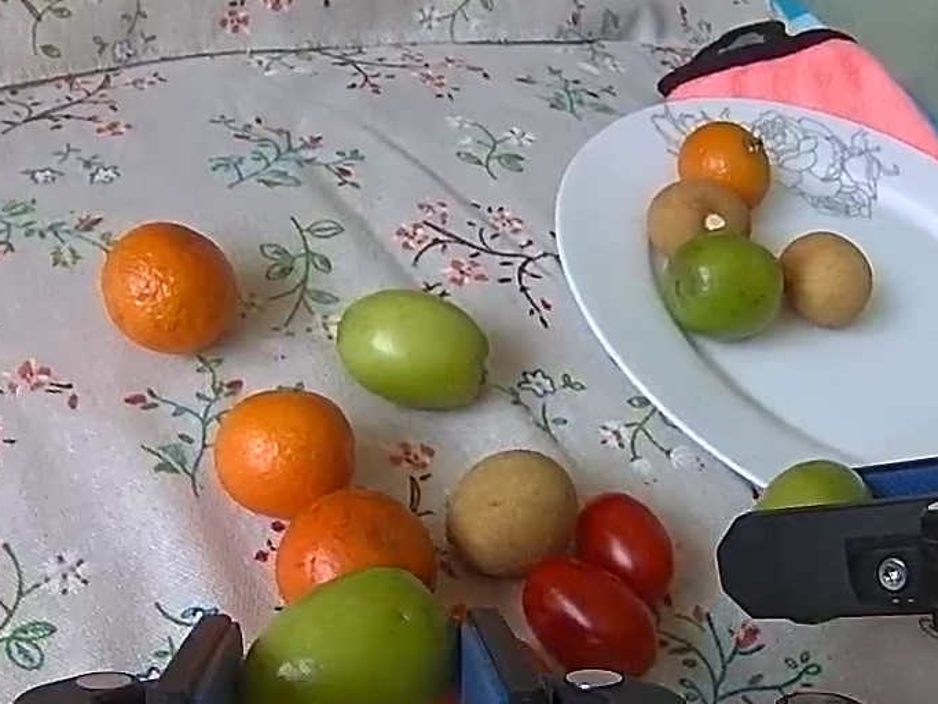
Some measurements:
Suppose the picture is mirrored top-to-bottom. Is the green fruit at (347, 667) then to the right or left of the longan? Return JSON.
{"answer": "left"}
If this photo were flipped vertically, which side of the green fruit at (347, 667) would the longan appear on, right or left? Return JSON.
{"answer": "right"}
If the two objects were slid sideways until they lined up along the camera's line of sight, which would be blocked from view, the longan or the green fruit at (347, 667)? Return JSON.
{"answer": "the longan"}
